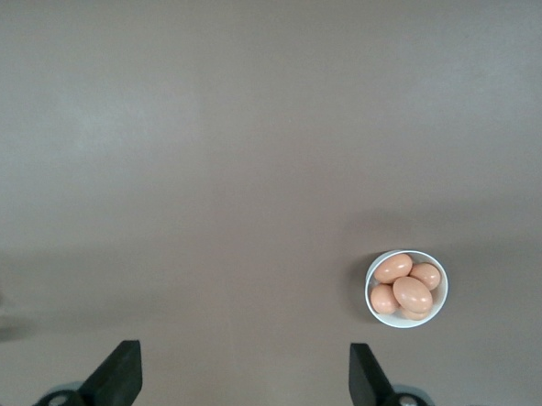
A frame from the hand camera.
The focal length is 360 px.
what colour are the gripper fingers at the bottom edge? black
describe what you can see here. a small white bowl holding several brown eggs sits on a plain greyish surface, over towards the right. two dark gripper fingers poke in from the bottom edge, and the rest of the surface is mostly empty.
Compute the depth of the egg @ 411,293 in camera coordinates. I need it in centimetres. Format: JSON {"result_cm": 48.2}
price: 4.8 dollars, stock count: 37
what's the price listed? the listed price is 4.8 dollars.
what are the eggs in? the eggs are in a round white bowl.
